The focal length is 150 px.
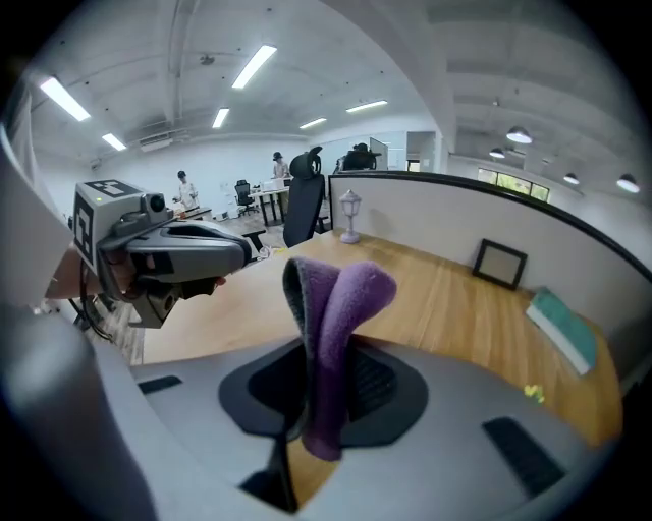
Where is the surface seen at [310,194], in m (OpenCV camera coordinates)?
(-0.081, -0.311, 0.737)

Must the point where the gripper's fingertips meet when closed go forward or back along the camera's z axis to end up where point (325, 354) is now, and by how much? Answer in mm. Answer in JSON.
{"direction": "back", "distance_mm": 27}

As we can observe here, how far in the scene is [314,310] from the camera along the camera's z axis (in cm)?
8.9

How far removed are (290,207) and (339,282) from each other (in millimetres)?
987

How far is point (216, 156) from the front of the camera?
140.22 inches

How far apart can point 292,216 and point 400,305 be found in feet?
2.728

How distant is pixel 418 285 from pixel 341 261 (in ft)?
0.742

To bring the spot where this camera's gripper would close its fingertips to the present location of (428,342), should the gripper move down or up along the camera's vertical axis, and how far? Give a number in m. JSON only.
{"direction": "down", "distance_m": 0.097}

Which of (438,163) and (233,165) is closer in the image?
(438,163)

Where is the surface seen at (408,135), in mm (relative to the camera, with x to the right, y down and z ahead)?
(2310, -3425, 3365)

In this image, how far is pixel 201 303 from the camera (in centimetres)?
31.4

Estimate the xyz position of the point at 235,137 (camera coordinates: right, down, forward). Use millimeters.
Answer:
(-2879, -3782, 3721)

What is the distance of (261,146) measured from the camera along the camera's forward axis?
431.9 centimetres

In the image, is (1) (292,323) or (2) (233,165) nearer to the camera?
(1) (292,323)

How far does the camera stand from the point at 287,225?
1018 millimetres

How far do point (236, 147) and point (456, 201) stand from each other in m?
5.821

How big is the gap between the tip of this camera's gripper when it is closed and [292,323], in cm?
19.6

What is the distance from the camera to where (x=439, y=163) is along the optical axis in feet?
10.534

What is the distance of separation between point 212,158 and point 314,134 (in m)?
3.773

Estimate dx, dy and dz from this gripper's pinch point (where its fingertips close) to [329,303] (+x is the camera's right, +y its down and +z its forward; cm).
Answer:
(0.9, -2.4, -1.6)

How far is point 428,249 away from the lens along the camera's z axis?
47.2 cm

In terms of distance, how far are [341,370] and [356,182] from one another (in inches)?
24.13

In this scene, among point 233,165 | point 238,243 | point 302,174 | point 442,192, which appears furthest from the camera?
point 233,165

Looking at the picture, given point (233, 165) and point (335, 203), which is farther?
point (233, 165)

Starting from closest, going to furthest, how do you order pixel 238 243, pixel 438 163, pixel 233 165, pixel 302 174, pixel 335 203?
pixel 238 243, pixel 335 203, pixel 302 174, pixel 438 163, pixel 233 165

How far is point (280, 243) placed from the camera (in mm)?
2451

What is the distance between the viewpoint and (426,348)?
0.684 feet
